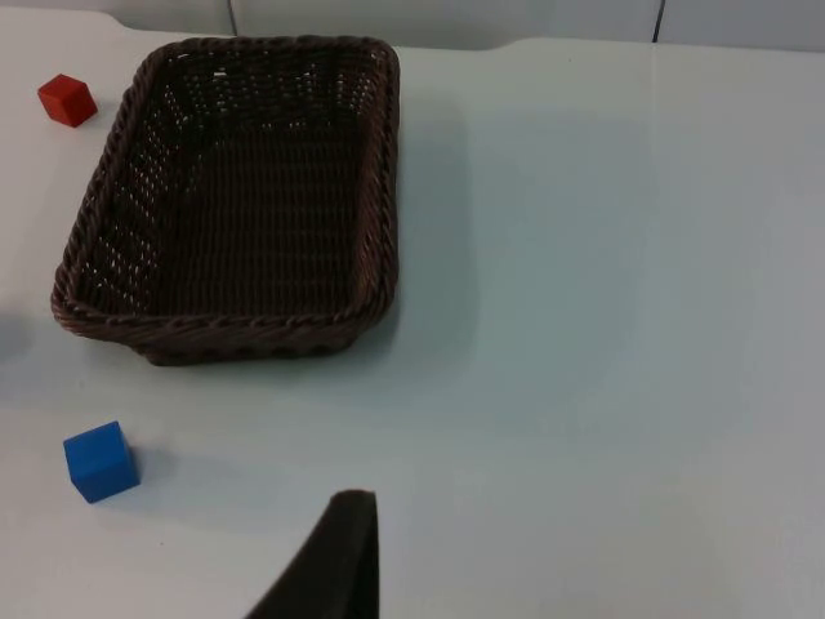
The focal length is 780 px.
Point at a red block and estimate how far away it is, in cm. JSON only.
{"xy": [67, 99], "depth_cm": 63.8}
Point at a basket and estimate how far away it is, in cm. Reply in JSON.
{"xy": [233, 237], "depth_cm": 55.3}
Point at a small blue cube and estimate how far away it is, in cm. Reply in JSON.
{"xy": [98, 457], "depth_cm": 41.8}
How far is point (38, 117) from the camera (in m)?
0.665
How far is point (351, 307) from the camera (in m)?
0.435
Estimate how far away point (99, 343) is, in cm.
50.4
